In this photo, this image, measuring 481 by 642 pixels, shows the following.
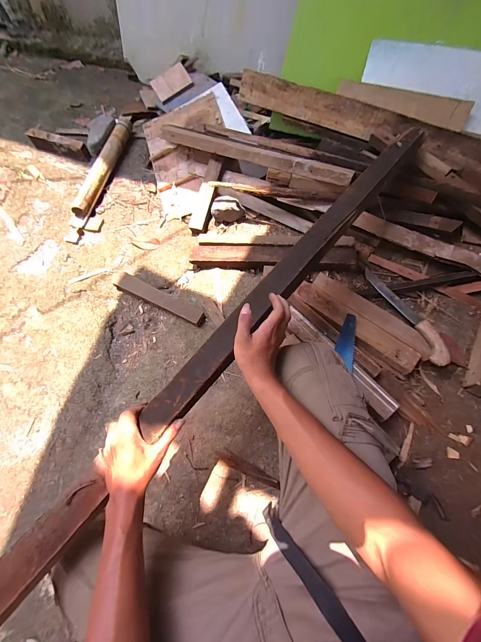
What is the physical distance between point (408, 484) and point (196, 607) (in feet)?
1.815

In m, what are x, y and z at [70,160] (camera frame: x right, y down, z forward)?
(-0.754, -0.712, 1.226)

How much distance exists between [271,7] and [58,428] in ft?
5.569

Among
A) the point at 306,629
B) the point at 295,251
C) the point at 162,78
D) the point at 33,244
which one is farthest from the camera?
the point at 162,78

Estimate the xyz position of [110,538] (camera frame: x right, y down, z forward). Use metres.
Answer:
(-0.176, 0.294, 0.376)

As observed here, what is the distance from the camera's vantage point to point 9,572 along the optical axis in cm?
39.0

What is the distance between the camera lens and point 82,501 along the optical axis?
430 mm

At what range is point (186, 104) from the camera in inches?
47.52

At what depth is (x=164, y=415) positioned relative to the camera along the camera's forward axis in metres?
0.454

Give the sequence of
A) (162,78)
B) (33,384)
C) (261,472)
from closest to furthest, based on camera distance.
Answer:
(261,472)
(33,384)
(162,78)

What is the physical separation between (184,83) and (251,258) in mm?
920

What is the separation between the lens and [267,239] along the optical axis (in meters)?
0.937

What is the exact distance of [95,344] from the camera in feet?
2.869

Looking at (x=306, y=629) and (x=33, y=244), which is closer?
(x=306, y=629)

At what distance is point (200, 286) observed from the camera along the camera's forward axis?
0.944 m

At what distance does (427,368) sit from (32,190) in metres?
1.628

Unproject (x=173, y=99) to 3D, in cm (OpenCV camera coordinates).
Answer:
(-29.9, -99.0, 124.0)

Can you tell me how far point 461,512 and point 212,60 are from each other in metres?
1.915

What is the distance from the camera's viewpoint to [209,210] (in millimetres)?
1027

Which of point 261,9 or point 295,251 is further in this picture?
point 261,9

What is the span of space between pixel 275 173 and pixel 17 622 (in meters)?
1.351

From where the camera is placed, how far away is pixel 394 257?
0.956 meters
